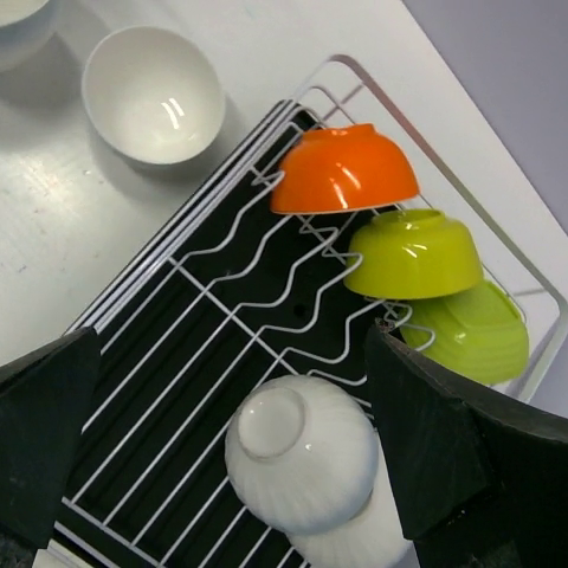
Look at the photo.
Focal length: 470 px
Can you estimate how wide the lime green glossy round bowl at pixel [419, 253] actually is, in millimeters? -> Just about 90 mm.
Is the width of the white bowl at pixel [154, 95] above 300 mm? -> No.
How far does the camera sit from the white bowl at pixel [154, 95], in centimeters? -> 41.6 cm.
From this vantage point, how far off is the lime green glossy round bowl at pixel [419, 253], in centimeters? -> Maybe 34.8 cm.
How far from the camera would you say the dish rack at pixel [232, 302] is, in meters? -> Roughly 0.396 m.
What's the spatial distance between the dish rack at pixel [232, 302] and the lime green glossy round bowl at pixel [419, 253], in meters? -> Around 0.154 m, point to point.
